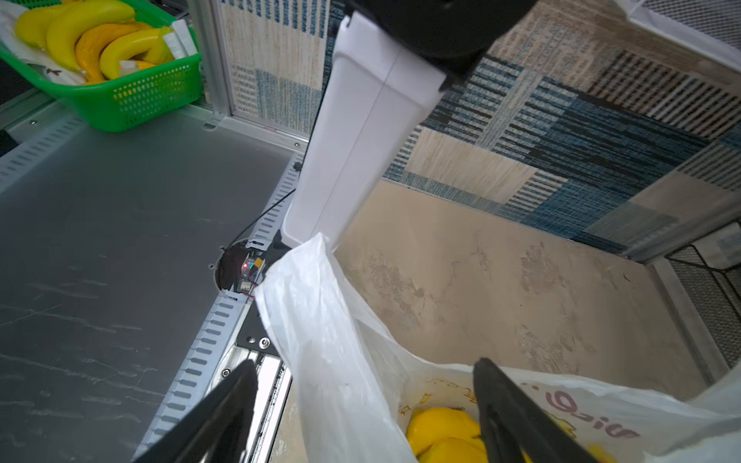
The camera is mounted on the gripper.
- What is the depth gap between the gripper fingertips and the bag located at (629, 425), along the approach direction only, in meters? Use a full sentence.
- The approach depth from the fingertips to the bag located at (629, 425) is about 0.060 m.
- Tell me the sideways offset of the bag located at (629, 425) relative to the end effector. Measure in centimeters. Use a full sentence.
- The horizontal offset in the image from the tool tip to the bag located at (629, 425) is 20.9 cm to the right.
